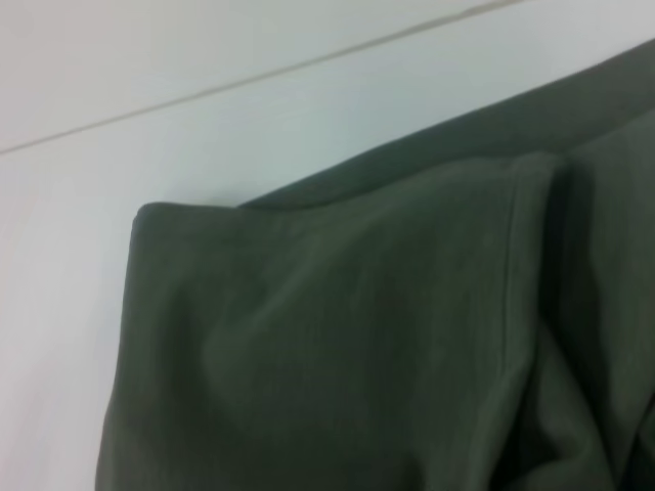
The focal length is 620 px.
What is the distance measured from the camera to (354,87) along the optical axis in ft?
1.05

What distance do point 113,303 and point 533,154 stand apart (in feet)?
0.82

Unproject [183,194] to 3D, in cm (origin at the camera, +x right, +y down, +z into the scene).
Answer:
(-8.9, -3.1, 36.6)

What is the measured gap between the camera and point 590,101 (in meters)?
0.25

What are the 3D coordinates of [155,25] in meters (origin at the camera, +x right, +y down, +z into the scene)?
(-0.127, -0.159, 0.446)

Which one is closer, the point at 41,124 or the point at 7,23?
the point at 41,124

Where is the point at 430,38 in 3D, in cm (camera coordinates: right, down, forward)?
(4.7, -10.2, 30.4)

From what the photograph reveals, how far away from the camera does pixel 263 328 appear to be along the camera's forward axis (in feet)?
0.92

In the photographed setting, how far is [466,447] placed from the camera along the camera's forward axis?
223 millimetres

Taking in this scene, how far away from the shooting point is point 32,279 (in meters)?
0.42

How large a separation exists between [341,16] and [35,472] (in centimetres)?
30.7

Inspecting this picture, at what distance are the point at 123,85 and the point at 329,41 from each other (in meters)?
0.18

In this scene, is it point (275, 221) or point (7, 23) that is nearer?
point (275, 221)

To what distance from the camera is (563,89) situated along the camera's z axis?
10.09 inches

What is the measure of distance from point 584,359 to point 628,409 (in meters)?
0.02

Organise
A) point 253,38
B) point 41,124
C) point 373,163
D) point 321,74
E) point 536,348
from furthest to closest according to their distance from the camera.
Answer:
point 41,124, point 253,38, point 321,74, point 373,163, point 536,348

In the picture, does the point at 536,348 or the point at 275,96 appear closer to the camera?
the point at 536,348

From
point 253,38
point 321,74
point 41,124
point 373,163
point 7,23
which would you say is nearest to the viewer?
point 373,163

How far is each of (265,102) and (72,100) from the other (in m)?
0.20

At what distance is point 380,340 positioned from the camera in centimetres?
25.6

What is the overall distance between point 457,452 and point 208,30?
1.017 feet

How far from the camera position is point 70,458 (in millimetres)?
341

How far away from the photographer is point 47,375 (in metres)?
0.38
